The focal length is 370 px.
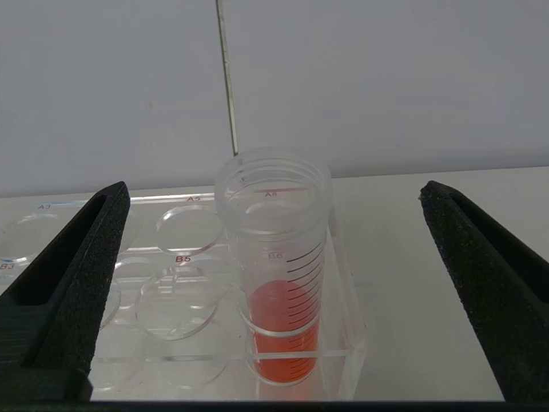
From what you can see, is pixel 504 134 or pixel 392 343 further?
pixel 504 134

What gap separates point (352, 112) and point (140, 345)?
8.46 inches

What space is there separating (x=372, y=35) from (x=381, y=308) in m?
0.173

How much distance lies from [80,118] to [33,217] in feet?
0.300

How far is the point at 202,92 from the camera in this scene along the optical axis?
0.256m

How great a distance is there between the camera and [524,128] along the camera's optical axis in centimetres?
29.9

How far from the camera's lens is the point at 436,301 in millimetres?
232

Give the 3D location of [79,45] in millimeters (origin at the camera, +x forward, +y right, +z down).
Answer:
(229, -127, -105)

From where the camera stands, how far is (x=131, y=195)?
0.991ft

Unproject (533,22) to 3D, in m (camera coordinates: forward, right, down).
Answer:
(0.245, 0.164, -0.117)

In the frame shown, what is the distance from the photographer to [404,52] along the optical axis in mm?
251

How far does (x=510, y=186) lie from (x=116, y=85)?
0.301 metres

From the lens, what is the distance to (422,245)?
259mm

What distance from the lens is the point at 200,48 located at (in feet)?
0.777

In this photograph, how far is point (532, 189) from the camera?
0.953 ft

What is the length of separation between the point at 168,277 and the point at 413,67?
0.221 metres

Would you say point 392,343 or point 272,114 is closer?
point 392,343

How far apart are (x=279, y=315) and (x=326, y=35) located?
192 mm

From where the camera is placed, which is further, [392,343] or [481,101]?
[481,101]

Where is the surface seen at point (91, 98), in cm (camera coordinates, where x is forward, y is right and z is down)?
(25.2, -13.1, -7.7)

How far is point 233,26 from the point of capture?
0.230 metres
